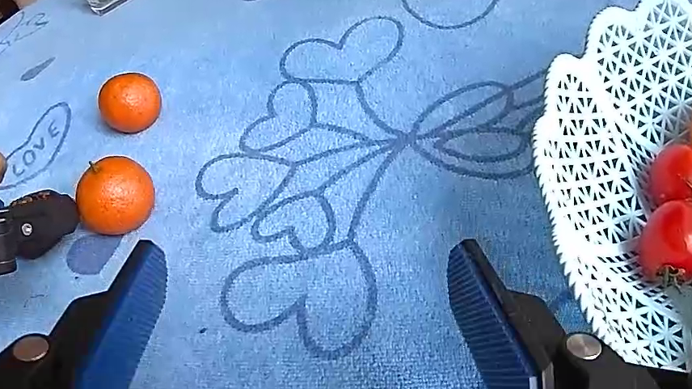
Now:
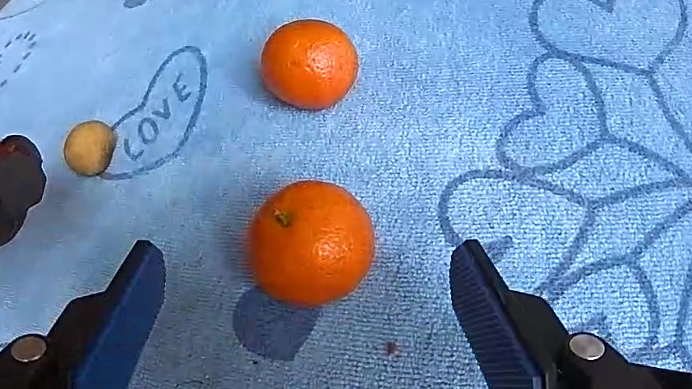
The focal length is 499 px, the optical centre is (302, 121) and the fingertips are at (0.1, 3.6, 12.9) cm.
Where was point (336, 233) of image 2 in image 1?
[126, 180]
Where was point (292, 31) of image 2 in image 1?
[116, 79]
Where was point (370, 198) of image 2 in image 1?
[157, 178]
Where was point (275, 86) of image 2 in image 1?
[107, 118]
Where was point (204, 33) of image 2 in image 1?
[72, 94]
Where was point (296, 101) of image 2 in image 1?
[120, 126]
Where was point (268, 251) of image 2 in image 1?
[84, 194]
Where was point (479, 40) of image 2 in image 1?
[244, 79]
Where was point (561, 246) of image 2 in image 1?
[269, 190]
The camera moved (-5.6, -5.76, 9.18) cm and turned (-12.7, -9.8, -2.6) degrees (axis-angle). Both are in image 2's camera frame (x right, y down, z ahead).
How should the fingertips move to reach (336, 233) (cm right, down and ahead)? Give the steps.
Same point in image 1: (126, 180)
Lens distortion: small
Corrected for the turn = (126, 180) rotated by (12.7, 9.8, 2.6) degrees = (218, 63)
Parallax in y = 63 - 233 = -170 px
Pixels from centre = 63 - 121 = -58 px
Depth = (focal length * move down - pixels from centre * move ahead) / parallax = (499 * (-5.76) - (-58) * 9.18) / (-170) = (-2874.24 - (-532.44)) / (-170) = -2341.8 / (-170) = 13.8 cm
Right of the camera = (x - centre x) * depth / focal length = (336 - 302) * 13.8 / 499 = 0.9 cm
Down from the camera = (y - centre y) * depth / focal length = (233 - 121) * 13.8 / 499 = 3.1 cm
Offset = (right, down, depth) - fingertips = (0.9, 3.1, 13.8) - (0.1, 3.6, 12.9) = (0.8, -0.5, 0.9) cm
Between the fingers? maybe
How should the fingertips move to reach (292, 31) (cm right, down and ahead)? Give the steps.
Same point in image 1: (116, 79)
Lens distortion: too large to triangulate
Depth by eye ~ 19.6 cm
Right of the camera = (x - centre x) * depth / focal length = (292 - 302) * 19.6 / 499 = -0.4 cm
Down from the camera = (y - centre y) * depth / focal length = (31 - 121) * 19.6 / 499 = -3.5 cm
Offset = (right, down, depth) - fingertips = (-0.4, -3.5, 19.6) - (0.1, 3.6, 12.9) = (-0.5, -7.1, 6.7) cm
Between the fingers? no
